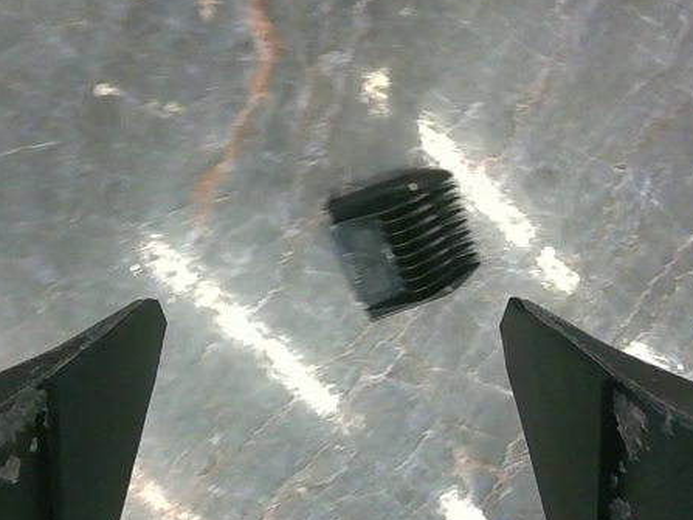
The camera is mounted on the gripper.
**Question:** Can you tell me whether the spot at (524,391) or the spot at (341,152) is closer to the camera?
**Answer:** The spot at (524,391)

**Question:** Estimate the distance from the camera to the spot at (634,247).
**Answer:** About 244 mm

**Question:** Which has the larger distance to the camera, the spot at (75,83) or the spot at (56,336)?
**Answer:** The spot at (56,336)

**Question:** depth from camera for the spot at (196,42)
**Answer:** About 209 mm

**Question:** Less than 400 mm from the camera: is that where the spot at (162,17) is? (Y/N)
**Answer:** Y

